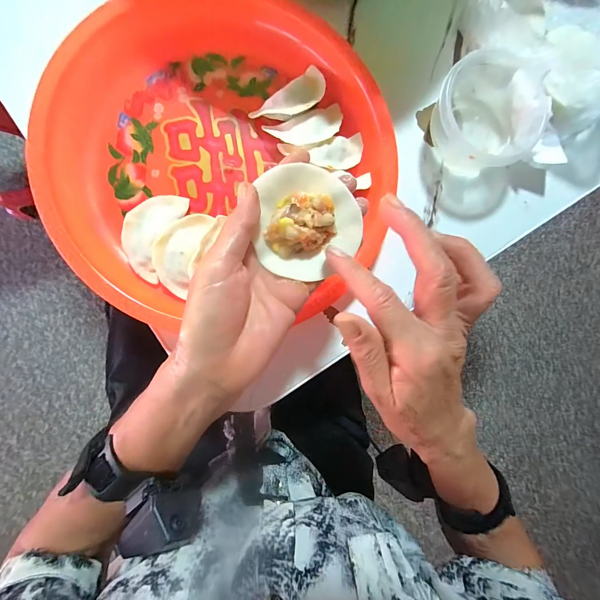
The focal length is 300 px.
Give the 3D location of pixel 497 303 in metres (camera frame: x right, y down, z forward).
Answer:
(0.668, 0.014, 1.020)

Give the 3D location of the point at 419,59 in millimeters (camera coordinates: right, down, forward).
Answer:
(121, -243, 309)

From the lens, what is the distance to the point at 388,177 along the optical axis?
283 mm

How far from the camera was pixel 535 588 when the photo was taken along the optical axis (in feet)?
0.726

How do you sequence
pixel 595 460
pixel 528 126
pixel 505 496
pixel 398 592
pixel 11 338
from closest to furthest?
1. pixel 398 592
2. pixel 505 496
3. pixel 528 126
4. pixel 11 338
5. pixel 595 460

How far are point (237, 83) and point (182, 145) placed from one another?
0.077m

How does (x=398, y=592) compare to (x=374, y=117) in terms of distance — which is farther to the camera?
(x=374, y=117)

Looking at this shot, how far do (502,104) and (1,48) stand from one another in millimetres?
466

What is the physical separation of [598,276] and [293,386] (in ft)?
4.168

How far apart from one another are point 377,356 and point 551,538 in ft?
4.481

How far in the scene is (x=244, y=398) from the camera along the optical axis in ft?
0.941

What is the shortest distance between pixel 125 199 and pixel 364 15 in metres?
0.290

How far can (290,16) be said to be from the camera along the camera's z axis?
0.893ft

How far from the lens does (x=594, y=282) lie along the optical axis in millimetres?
1021

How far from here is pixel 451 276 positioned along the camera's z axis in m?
0.161

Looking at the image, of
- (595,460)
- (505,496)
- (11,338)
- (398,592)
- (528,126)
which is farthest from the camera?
(595,460)

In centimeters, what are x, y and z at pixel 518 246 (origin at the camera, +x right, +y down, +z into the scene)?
(73.2, -17.9, 101.2)

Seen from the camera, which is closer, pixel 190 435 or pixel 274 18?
pixel 190 435

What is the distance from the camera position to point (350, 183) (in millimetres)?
207

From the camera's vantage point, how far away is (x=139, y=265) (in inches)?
10.42

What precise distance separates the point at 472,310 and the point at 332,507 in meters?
0.182

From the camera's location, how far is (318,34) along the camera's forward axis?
0.277 metres
